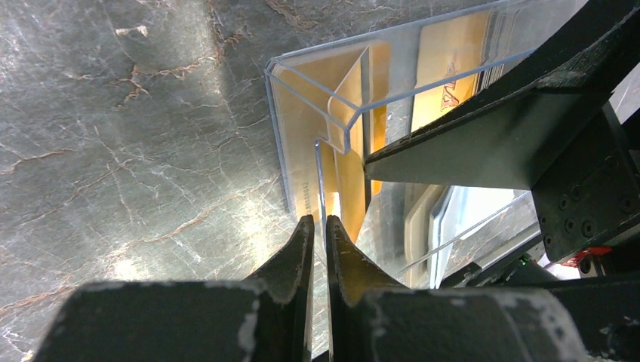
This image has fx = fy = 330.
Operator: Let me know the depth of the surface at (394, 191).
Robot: 0.228 m
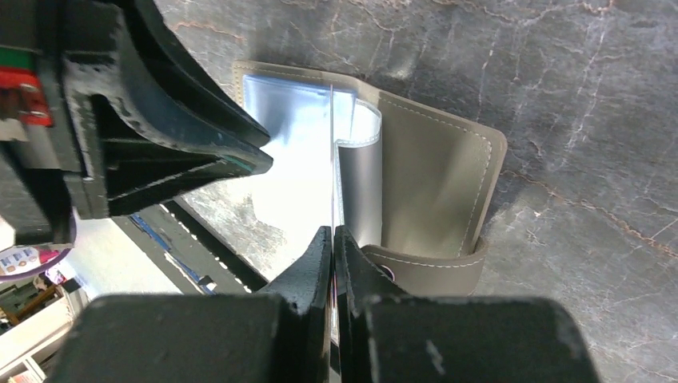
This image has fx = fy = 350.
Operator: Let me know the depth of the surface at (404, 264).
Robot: 0.148 m
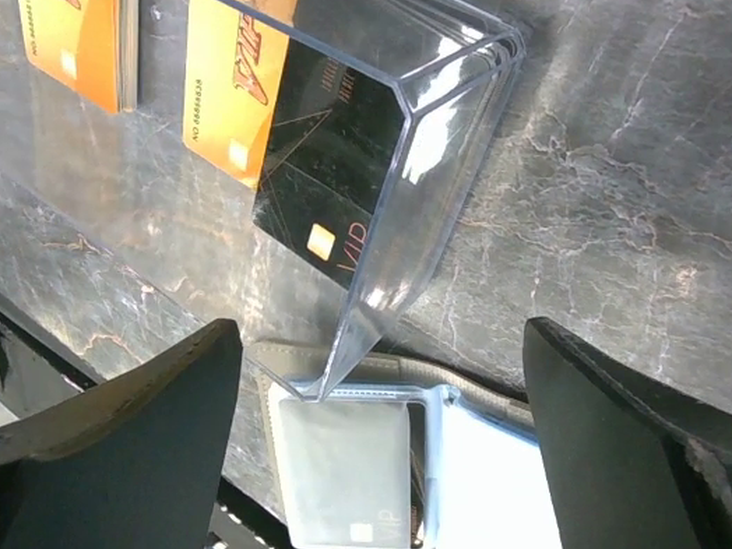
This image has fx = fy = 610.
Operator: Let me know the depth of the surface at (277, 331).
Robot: 0.266 m
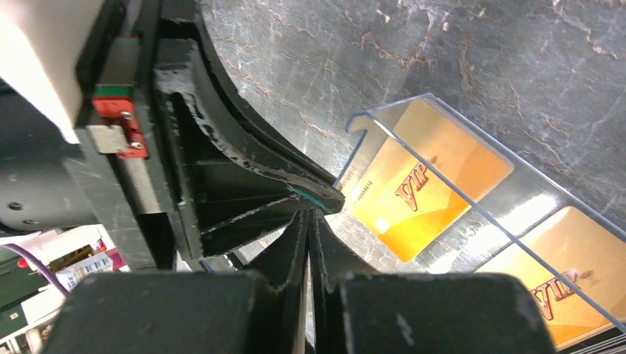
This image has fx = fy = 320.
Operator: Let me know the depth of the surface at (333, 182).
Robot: 0.178 m
